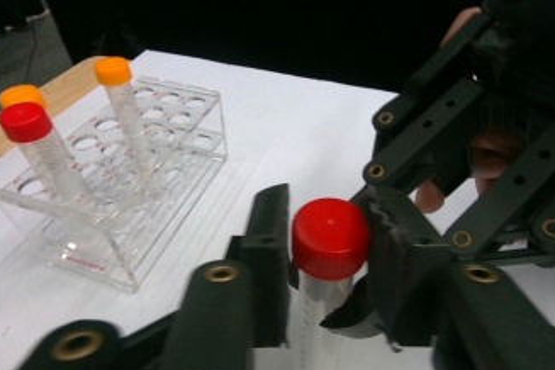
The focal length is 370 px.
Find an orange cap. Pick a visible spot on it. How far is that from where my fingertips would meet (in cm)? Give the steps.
Where the fingertips would meet: at (325, 228), depth ≈ 11.4 cm
Orange cap: at (112, 70), depth ≈ 23.1 cm
Ahead = object depth − fingertip depth = 23.1 − 11.4 = 11.7 cm
Right of the fingertips ≈ -12.3 cm
Down from the fingertips ≈ -9.2 cm
Total distance = √(ahead² + right² + down²) = √(11.7² + (-12.3)² + (-9.2)²) = 19.3 cm
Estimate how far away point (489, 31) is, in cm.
12.2
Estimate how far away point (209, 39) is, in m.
1.114
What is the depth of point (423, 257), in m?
0.071
